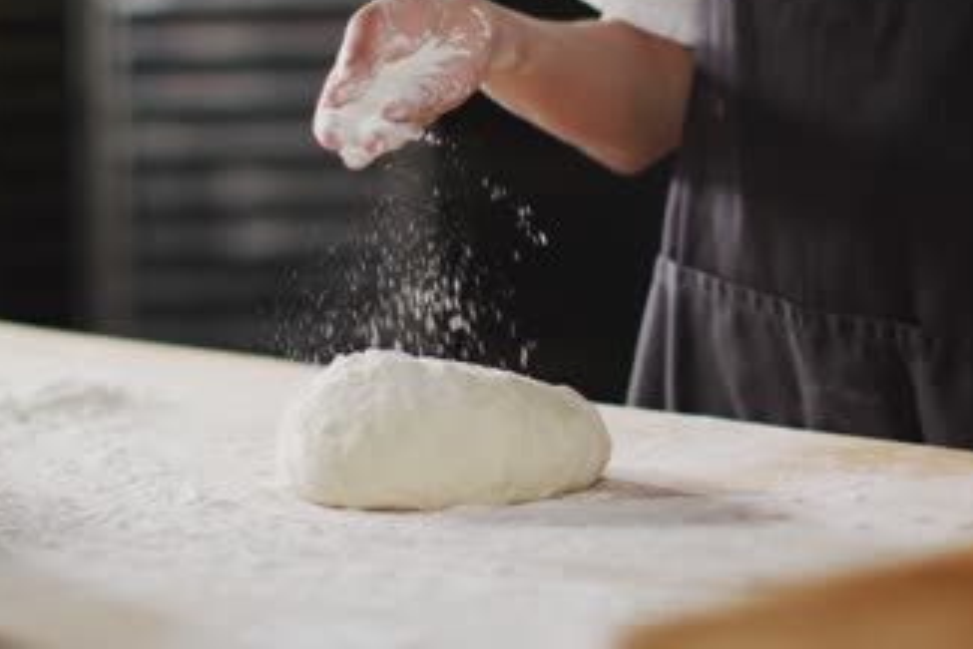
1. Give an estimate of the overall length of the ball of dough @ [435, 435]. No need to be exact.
0.2 metres
